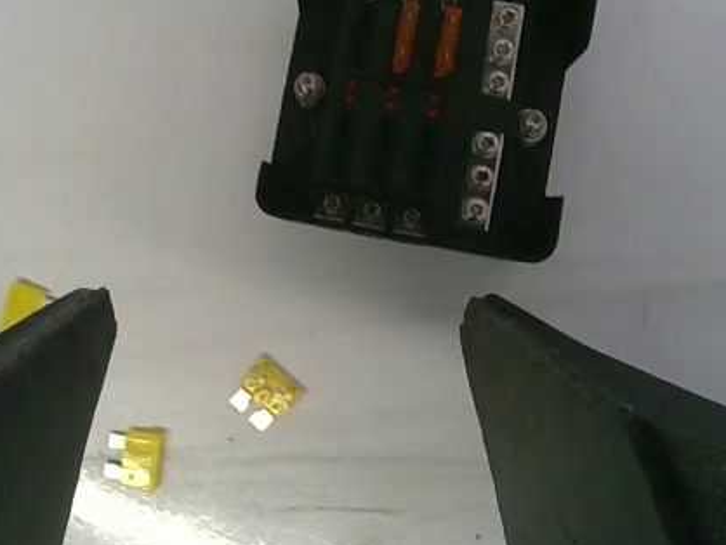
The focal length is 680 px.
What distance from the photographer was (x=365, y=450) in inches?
9.16

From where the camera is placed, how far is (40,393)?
0.350ft

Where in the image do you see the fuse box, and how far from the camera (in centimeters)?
[426,101], 20.6 centimeters

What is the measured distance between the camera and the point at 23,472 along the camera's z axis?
0.331 feet

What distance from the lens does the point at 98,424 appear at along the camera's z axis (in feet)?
0.758

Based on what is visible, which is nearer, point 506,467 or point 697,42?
point 506,467

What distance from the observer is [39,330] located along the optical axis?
0.110 meters

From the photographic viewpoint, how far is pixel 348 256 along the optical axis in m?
0.232

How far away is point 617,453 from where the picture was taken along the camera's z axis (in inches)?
3.41

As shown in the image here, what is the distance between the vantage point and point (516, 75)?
0.207m

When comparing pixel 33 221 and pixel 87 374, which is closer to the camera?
pixel 87 374

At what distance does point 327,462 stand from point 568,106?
14.4 centimetres

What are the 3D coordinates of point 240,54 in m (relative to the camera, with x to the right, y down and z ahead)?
(-0.042, -0.076, 0.230)

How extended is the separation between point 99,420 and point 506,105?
6.67 inches

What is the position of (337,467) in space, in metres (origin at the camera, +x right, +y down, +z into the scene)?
(-0.009, 0.065, 0.233)

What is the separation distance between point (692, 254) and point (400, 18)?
0.403ft

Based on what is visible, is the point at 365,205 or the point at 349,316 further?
the point at 349,316

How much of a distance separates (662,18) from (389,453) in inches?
6.77
